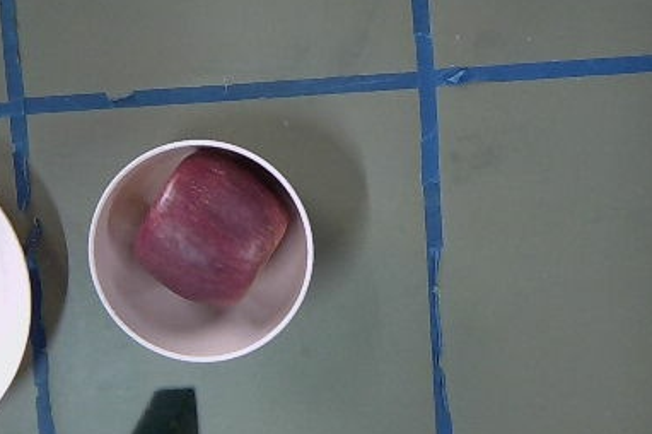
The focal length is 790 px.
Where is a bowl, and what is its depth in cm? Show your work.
Location: (173, 327)
Opposite edges: (89, 251), (313, 251)
Span in pixels = 313 - 89 = 224 px
Physical span: about 11.9 cm
Distance = focal length * physical span / span in pixels = 790 * 11.9 / 224 = 42.0 cm
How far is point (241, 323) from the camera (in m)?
0.45
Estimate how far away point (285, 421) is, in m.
0.48
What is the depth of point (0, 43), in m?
0.47
